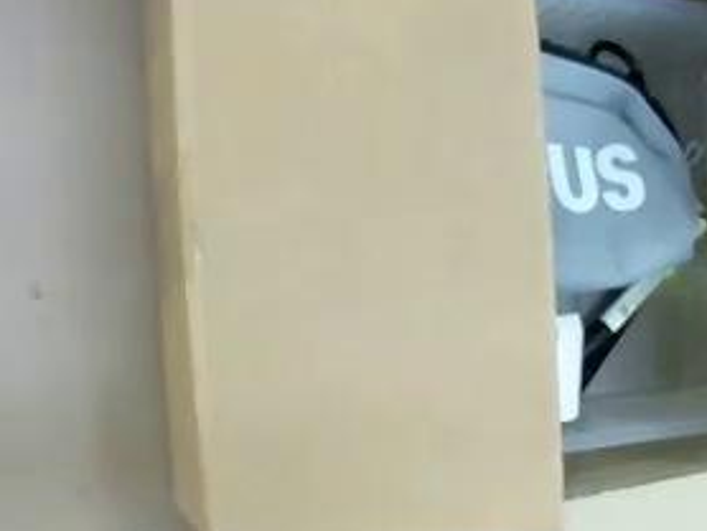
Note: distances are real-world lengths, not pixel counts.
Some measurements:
(1) Measure the straight-line distance from point (80, 47) to point (156, 262).
Solution: ~0.103 m.
(2) Measure the straight-line distance from point (474, 280) to point (441, 285).
Solution: ~0.011 m.
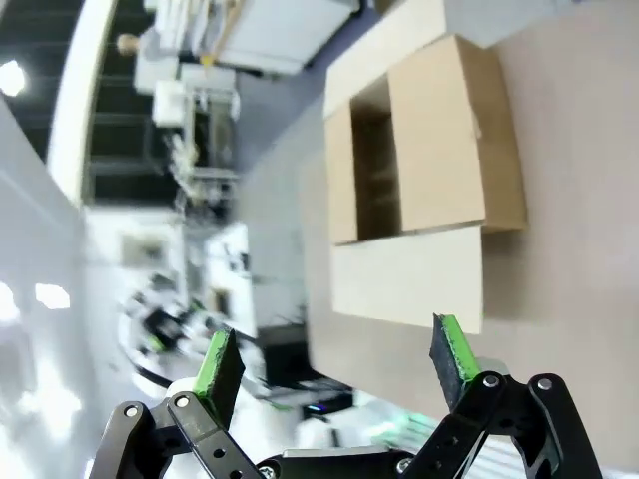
(3) Measure the straight-line distance from point (104, 342) to point (346, 188).
Solution: ~5.075 m.
(4) Measure the straight-line distance from point (544, 456) to point (446, 206).
Solution: ~0.377 m.
